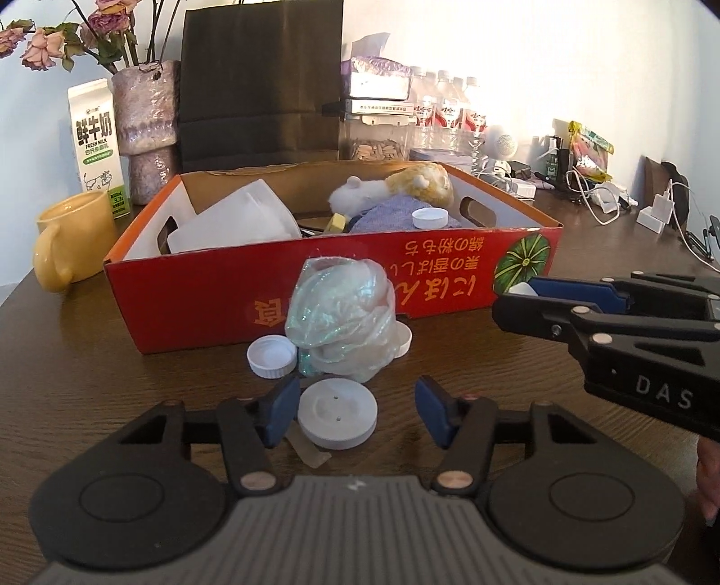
the upturned white lid near (x=271, y=356) grip opening:
3.0 centimetres
